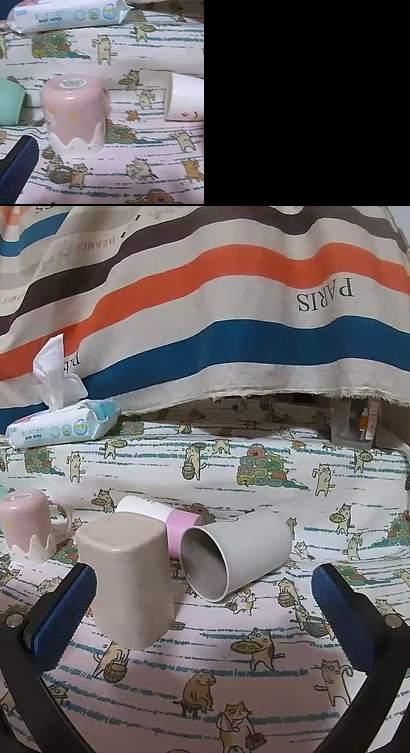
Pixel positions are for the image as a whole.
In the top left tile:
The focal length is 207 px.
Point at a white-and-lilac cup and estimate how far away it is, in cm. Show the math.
Pixel: (195, 101)
Opposite edges: (193, 121), (200, 78)
Span in pixels = √((200 - 193)² + (121 - 78)²) = 44 px
True span ≈ 7.0 cm
Distance from the camera = focal length · true span / span in pixels = 207 · 7.0 / 44 = 32.9 cm
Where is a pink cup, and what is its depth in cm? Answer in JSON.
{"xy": [75, 112], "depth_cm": 23.2}
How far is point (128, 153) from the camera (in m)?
0.264
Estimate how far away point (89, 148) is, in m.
0.254
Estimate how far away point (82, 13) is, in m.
0.328
